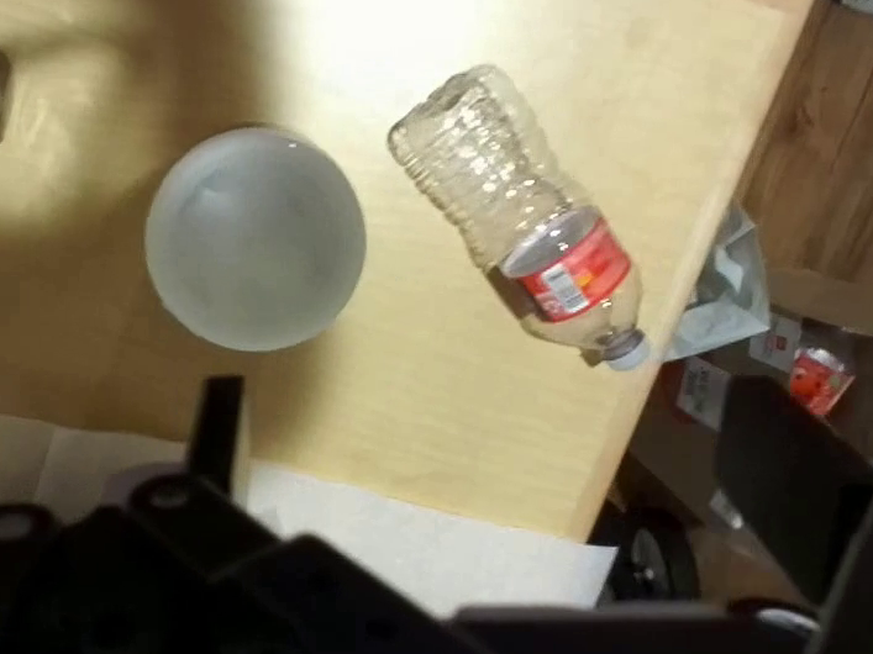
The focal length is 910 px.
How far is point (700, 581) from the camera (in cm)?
146.4
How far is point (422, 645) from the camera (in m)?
0.083
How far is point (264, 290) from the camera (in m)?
0.347
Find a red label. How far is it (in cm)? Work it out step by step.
Pixel: (577, 280)
Edges: (538, 307), (620, 245)
Span in the image = √((620 - 538)² + (307 - 245)²) = 103 px
Physical span ≈ 6.0 cm
Distance = focal length · physical span / span in the image = 910 · 6.0 / 103 = 53.0 cm
